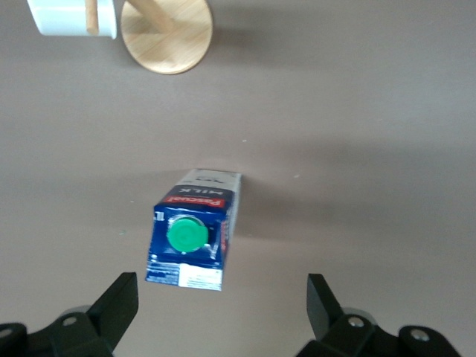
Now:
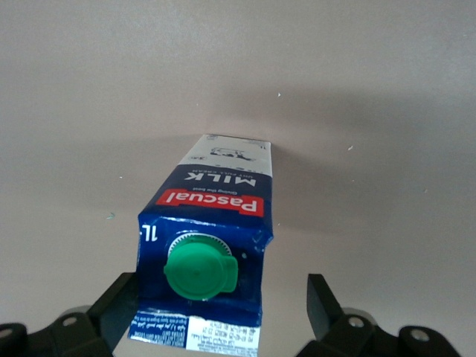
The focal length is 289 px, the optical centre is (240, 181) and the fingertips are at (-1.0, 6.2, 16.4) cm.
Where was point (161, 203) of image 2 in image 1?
[166, 201]
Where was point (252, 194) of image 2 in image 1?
[218, 198]
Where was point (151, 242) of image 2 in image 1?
[160, 221]
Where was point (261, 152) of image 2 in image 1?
[230, 178]
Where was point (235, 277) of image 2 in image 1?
[206, 238]
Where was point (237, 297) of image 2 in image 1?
[207, 251]
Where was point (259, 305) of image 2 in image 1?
[221, 258]
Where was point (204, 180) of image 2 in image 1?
[190, 192]
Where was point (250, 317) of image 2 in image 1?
[214, 263]
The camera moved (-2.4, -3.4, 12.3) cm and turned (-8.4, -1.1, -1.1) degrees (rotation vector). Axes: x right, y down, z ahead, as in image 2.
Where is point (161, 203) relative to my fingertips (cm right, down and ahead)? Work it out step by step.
Same point in image 1: (166, 201)
Lens distortion: small
Without the rotation = (166, 201) rotated by (8.4, 1.1, 1.1) degrees = (172, 157)
Parallax in y = 157 − 203 = -46 px
Pixels from centre = 157 − 181 = -24 px
Depth = (focal length × move down − pixels from centre × move ahead) / parallax = (289 × (-3.4) − (-24) × 12.3) / (-46) = (-982.6 − (-295.2)) / (-46) = -687.4 / (-46) = 14.9 cm
Right of the camera = (x − centre x) × depth / focal length = (161 − 240) × 14.9 / 289 = -4.1 cm
Down from the camera = (y − centre y) × depth / focal length = (203 − 181) × 14.9 / 289 = 1.1 cm
Offset = (right, down, depth) − fingertips = (-4.1, 1.1, 14.9) − (-1.0, 6.2, 16.4) = (-3.1, -5.1, -1.5) cm
Between the fingers? no
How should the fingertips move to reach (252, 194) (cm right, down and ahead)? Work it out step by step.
Same point in image 1: (218, 198)
Lens distortion: small
Without the rotation = (218, 198) rotated by (8.4, 1.1, 1.1) degrees = (224, 155)
Parallax in y = 155 − 194 = -39 px
Pixels from centre = 155 − 181 = -26 px
Depth = (focal length × move down − pixels from centre × move ahead) / parallax = (289 × (-3.4) − (-26) × 12.3) / (-39) = (-982.6 − (-319.8)) / (-39) = -662.8 / (-39) = 17.0 cm
Right of the camera = (x − centre x) × depth / focal length = (252 − 240) × 17.0 / 289 = 0.7 cm
Down from the camera = (y − centre y) × depth / focal length = (194 − 181) × 17.0 / 289 = 0.8 cm
Offset = (right, down, depth) − fingertips = (0.7, 0.8, 17.0) − (-1.0, 6.2, 16.4) = (1.7, -5.4, 0.6) cm
Between the fingers? no
